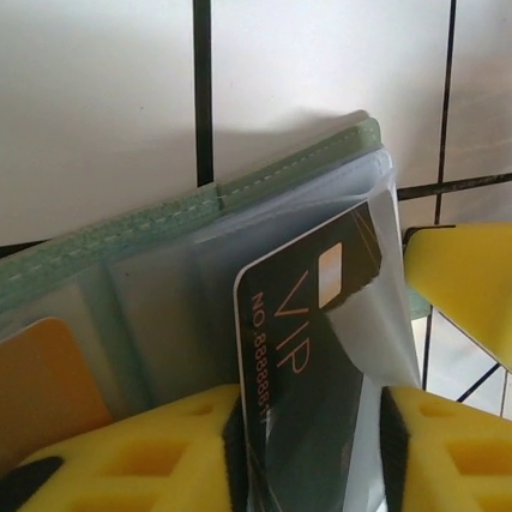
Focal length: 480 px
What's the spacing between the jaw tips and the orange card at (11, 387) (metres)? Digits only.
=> 0.05
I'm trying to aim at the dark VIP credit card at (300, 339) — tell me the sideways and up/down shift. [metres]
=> left: 0.00 / up: 0.01
